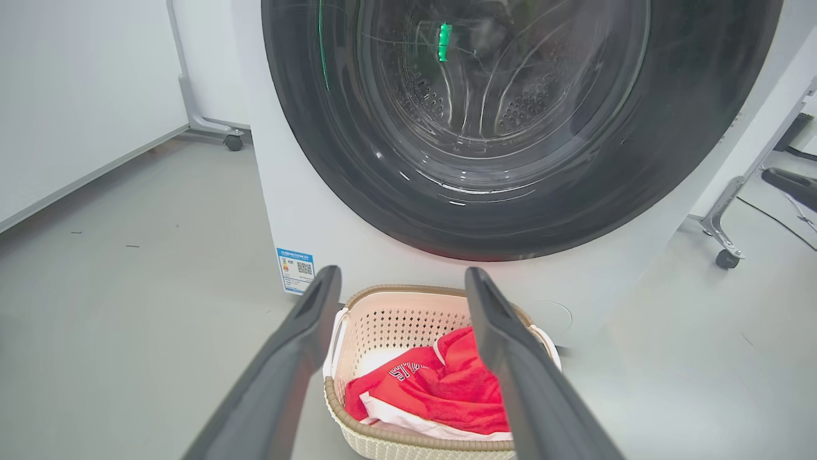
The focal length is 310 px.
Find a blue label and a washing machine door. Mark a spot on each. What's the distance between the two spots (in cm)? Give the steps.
Blue label: pixel (294, 269), depth ≈ 50.2 cm
Washing machine door: pixel (639, 159), depth ≈ 28.6 cm
Difference across the image ≈ 41.9 cm
Depth difference = 50.2 - 28.6 = 21.6 cm
Distance = √(difference across the image² + depth difference²) = √(41.9² + 21.6²) = 47.1 cm
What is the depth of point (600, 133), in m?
0.301
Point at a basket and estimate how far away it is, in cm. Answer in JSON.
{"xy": [395, 313], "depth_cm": 44.7}
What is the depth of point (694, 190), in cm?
32.6
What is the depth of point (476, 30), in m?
0.307
